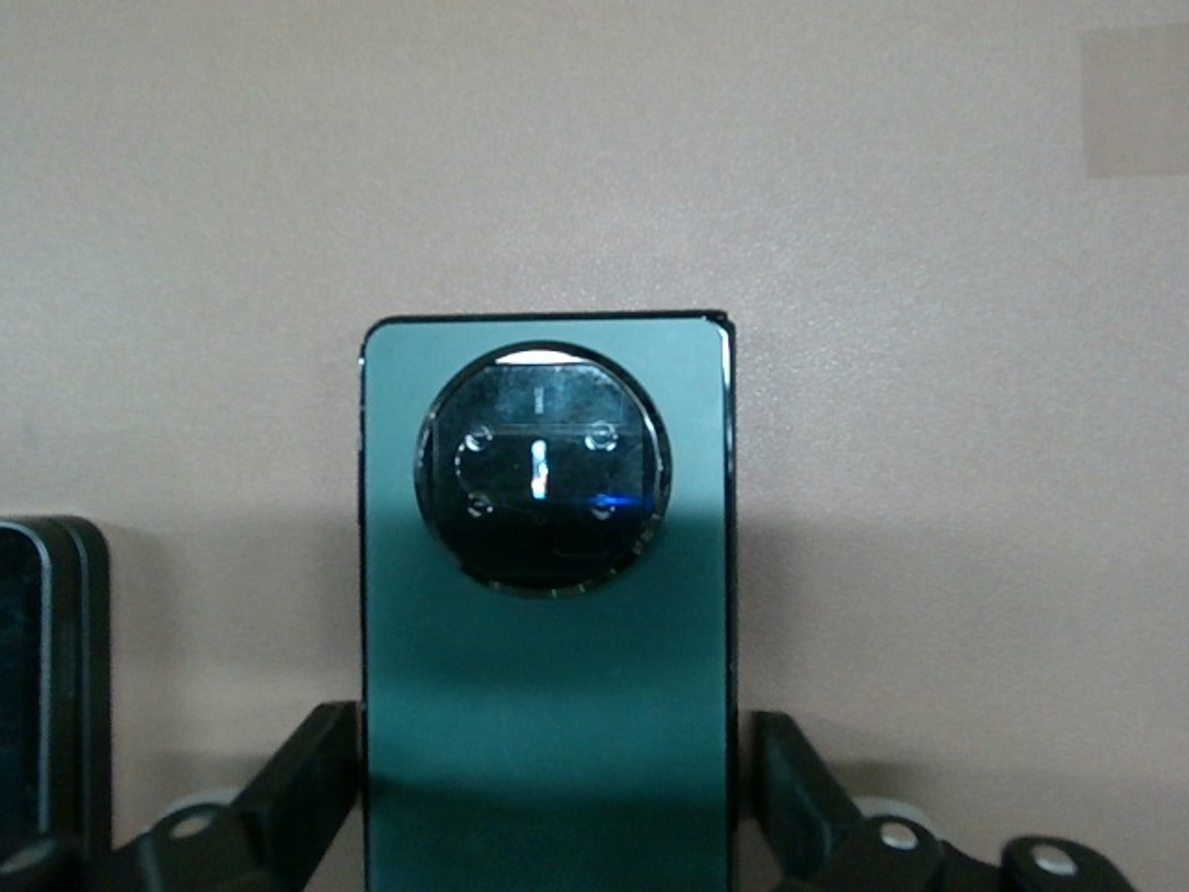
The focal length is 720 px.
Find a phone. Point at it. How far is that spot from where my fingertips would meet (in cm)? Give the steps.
Where the fingertips would meet: pixel (555, 726), depth ≈ 16.4 cm
Phone: pixel (547, 456), depth ≈ 12.2 cm
Ahead = object depth − fingertip depth = 12.2 − 16.4 = -4.2 cm
Right of the fingertips ≈ 0.1 cm
Down from the fingertips ≈ -6.2 cm
Distance = √(ahead² + right² + down²) = √((-4.2)² + 0.1² + (-6.2)²) = 7.5 cm
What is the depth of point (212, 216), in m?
0.144
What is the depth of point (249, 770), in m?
0.145
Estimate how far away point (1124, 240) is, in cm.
13.7
